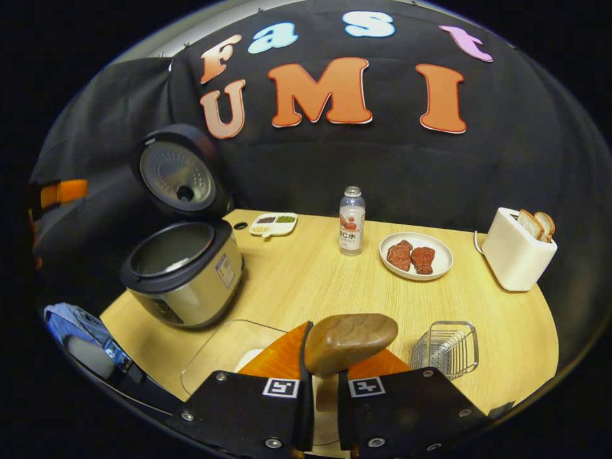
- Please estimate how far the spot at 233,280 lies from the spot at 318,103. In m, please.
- About 0.643m, straight-line.
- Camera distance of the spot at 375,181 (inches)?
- The depth is 25.8in.
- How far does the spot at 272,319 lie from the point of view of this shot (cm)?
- 35.6cm, roughly.
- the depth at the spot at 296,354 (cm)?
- The spot at 296,354 sits about 9.0cm away.
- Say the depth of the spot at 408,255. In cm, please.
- About 47.7cm from the camera.
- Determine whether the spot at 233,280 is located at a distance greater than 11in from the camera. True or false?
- True
